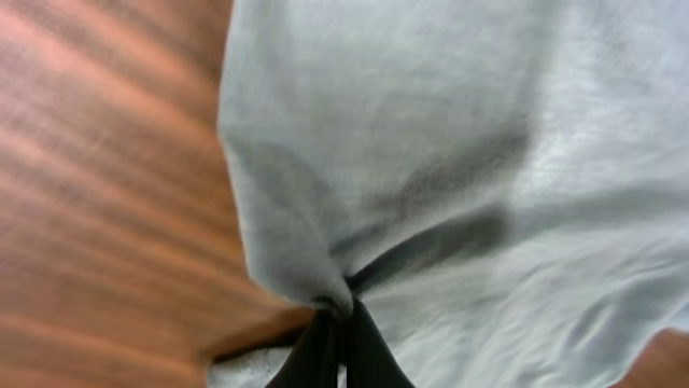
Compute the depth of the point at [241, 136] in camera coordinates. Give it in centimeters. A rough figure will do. about 7 cm
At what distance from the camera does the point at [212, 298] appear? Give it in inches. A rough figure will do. about 4 in
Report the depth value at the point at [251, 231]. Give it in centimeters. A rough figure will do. about 8 cm
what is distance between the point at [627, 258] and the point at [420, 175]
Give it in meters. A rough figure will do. about 0.09 m
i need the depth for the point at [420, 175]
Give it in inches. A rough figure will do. about 3 in
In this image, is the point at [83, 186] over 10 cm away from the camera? no
